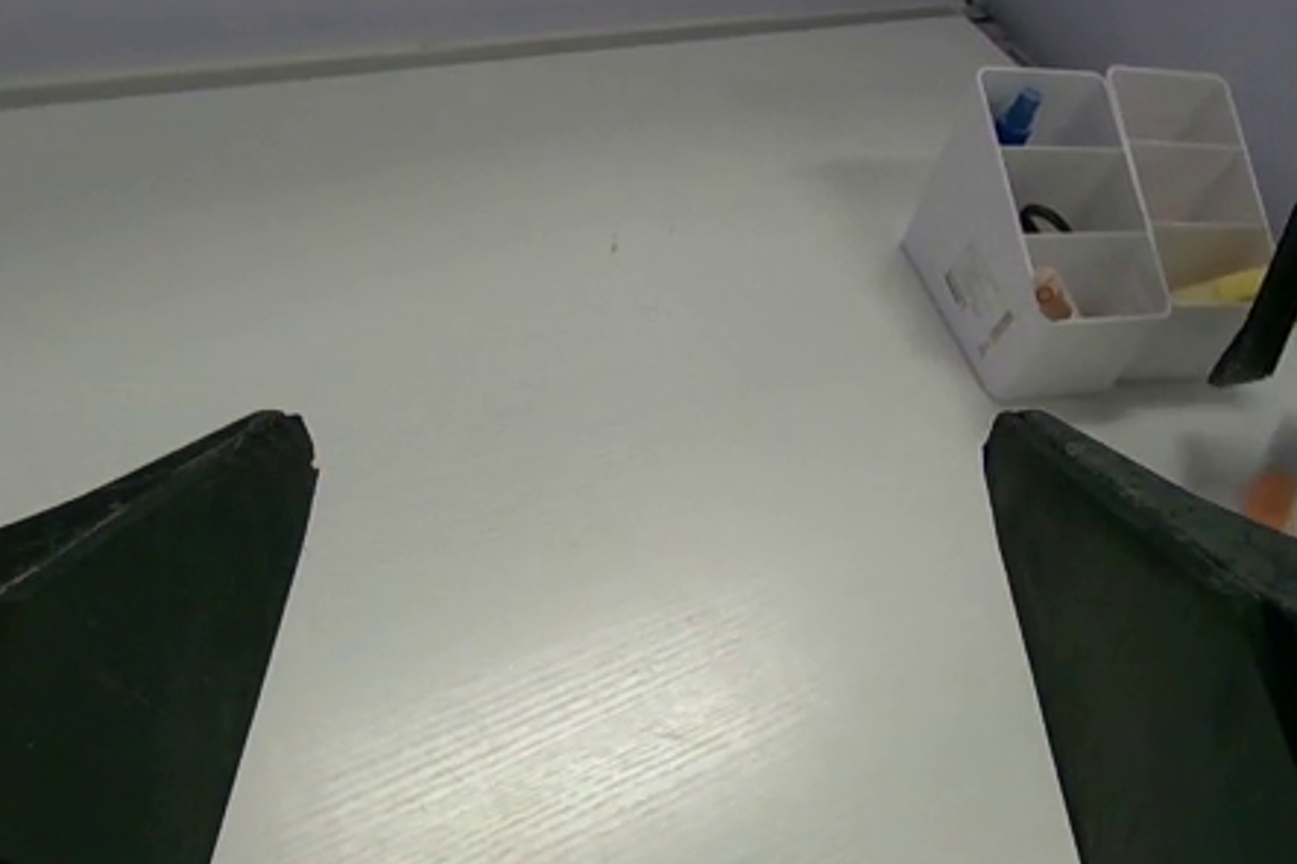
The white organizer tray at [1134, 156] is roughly 0.224 metres across.
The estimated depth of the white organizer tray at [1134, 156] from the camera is 0.704 metres.
